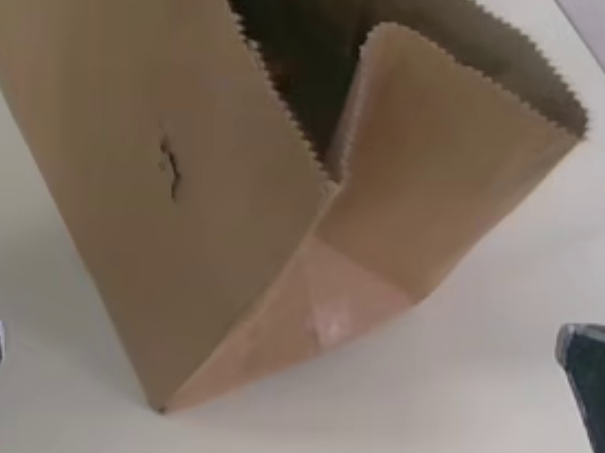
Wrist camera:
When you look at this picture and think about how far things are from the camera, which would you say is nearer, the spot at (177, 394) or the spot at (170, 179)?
The spot at (170, 179) is nearer the lens.
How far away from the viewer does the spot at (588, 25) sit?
Depth: 41 cm.
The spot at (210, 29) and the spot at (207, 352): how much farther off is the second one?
Depth difference is 4 cm.
